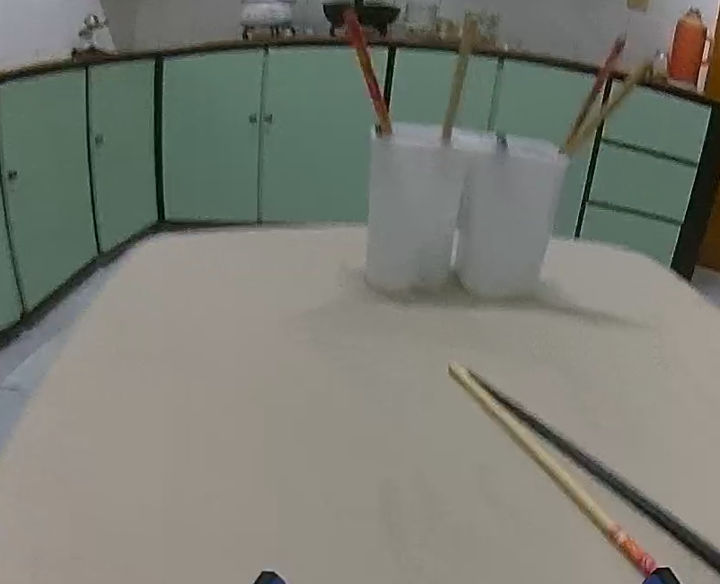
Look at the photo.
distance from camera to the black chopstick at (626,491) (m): 0.228
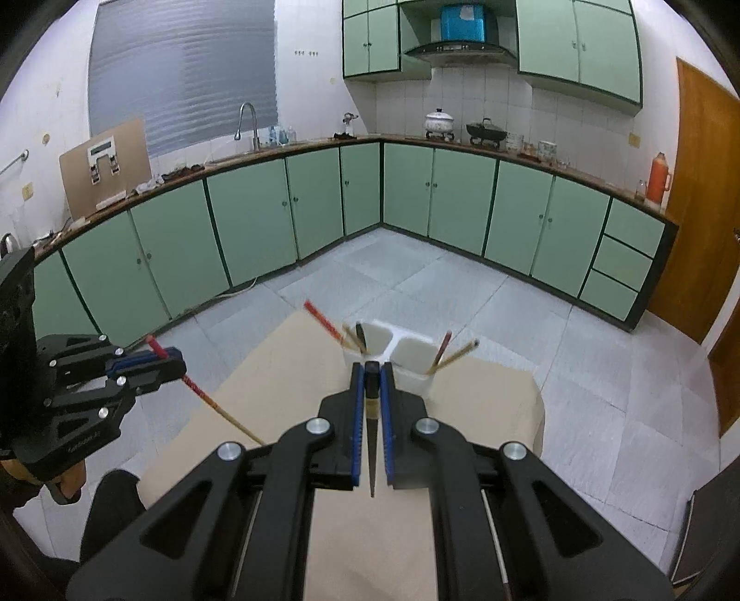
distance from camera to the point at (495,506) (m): 0.061
